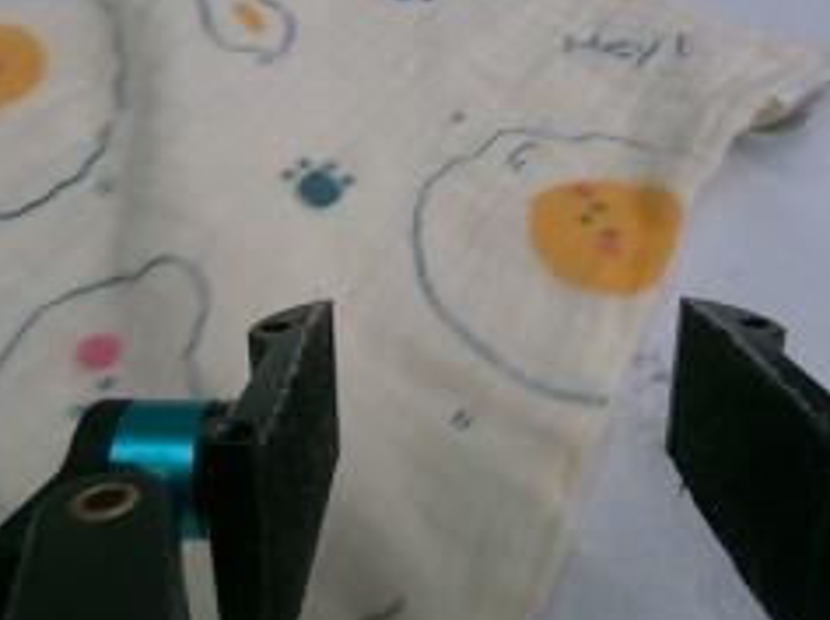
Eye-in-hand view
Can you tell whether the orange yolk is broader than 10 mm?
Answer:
yep
